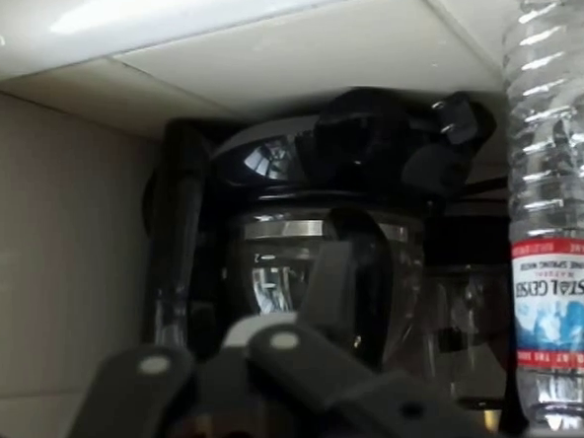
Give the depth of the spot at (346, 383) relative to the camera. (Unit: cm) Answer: 10.0
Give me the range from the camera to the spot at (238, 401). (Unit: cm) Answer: 11.5
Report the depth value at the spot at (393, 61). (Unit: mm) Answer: 327
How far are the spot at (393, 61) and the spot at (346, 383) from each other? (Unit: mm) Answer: 250
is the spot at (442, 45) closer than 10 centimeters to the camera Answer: no
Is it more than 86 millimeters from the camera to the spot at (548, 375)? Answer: yes
